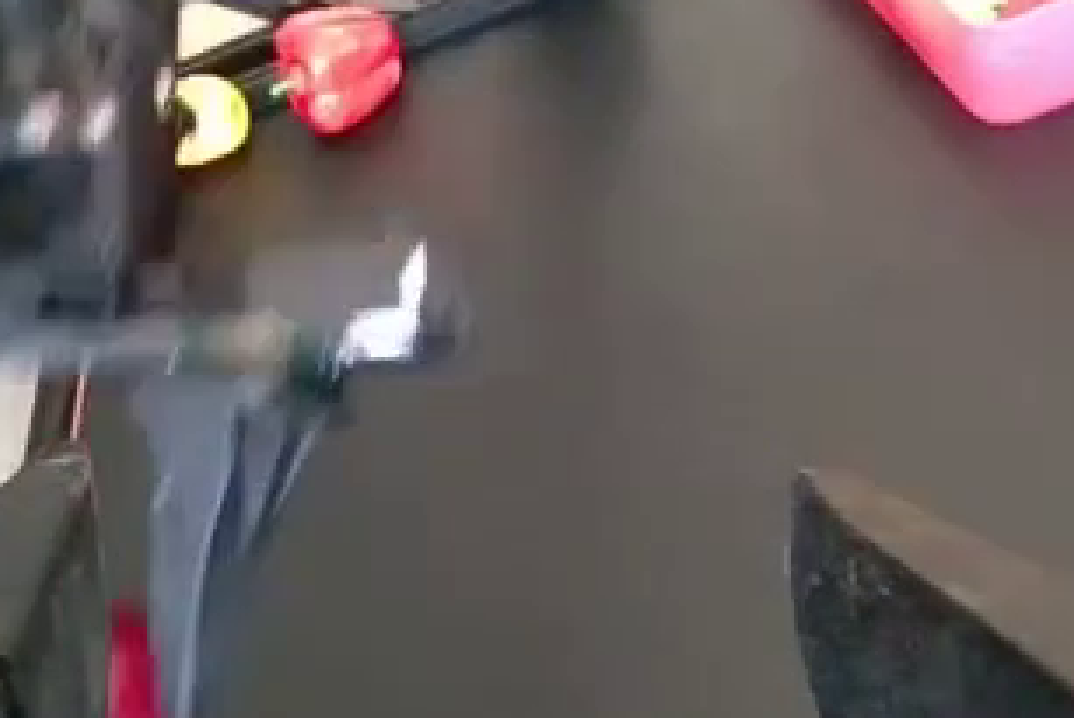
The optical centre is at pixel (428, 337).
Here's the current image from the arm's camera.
What are the coordinates, in inches, of the bright red pepper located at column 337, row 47 in a camera-centered frame with axes x right, y down, z forward?
(-2.3, -7.0, 28.0)

